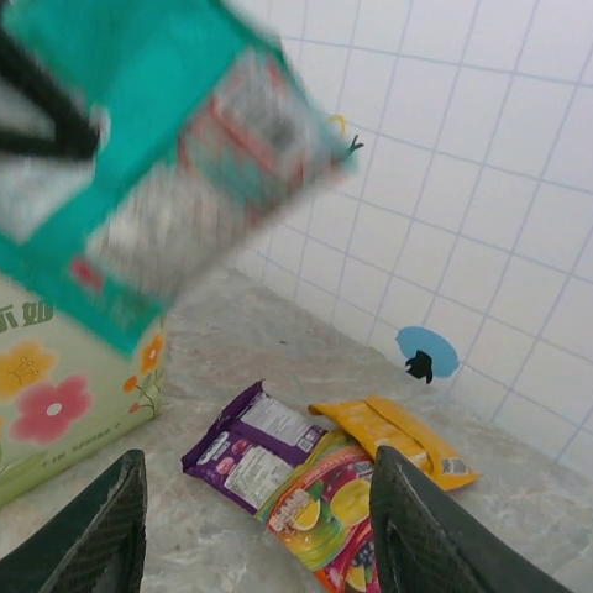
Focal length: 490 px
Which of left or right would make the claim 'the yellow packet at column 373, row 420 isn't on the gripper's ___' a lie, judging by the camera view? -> right
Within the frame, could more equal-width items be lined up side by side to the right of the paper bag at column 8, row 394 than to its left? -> yes
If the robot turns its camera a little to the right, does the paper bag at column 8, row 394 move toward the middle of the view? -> no
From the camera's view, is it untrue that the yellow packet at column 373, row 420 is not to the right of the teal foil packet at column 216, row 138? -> yes
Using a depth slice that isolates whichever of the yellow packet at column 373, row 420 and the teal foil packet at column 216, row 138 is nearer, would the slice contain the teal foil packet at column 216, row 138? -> yes
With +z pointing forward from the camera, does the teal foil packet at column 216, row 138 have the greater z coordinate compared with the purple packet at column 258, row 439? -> no
